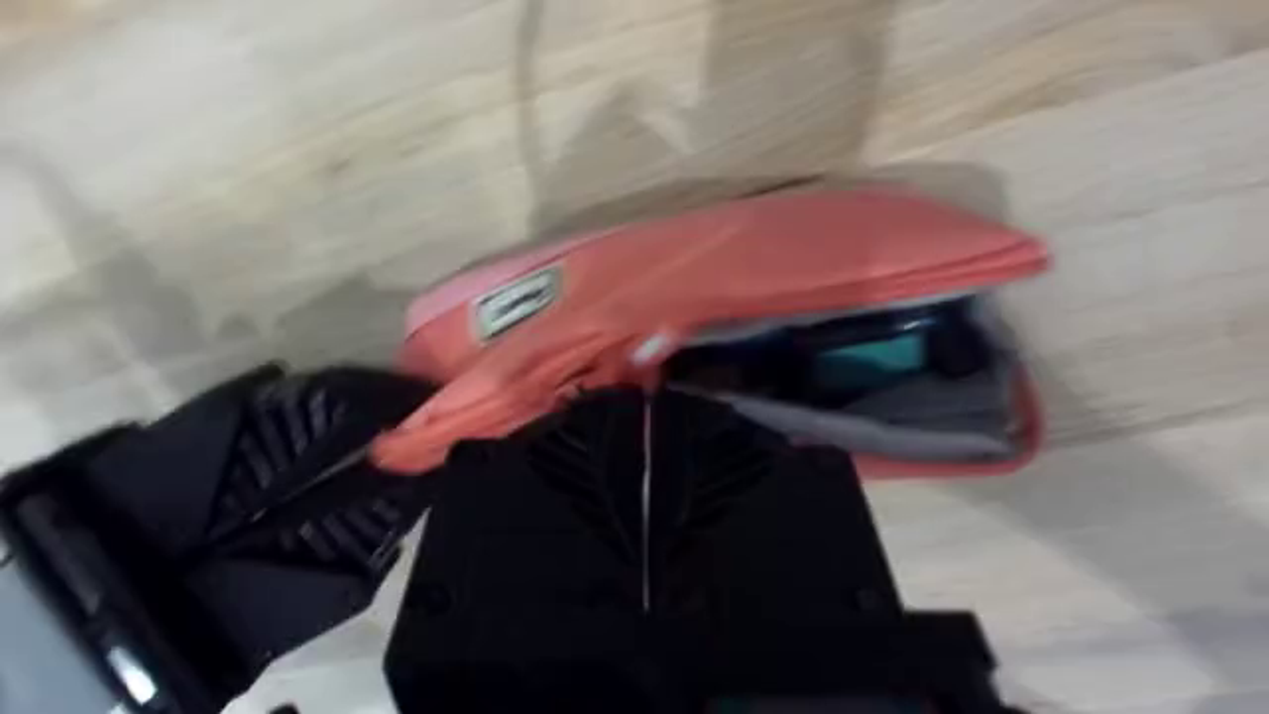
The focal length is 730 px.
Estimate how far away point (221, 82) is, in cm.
28.4
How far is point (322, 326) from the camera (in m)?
0.319
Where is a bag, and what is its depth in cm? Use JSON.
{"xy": [786, 300], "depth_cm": 20.7}
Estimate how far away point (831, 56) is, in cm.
25.2
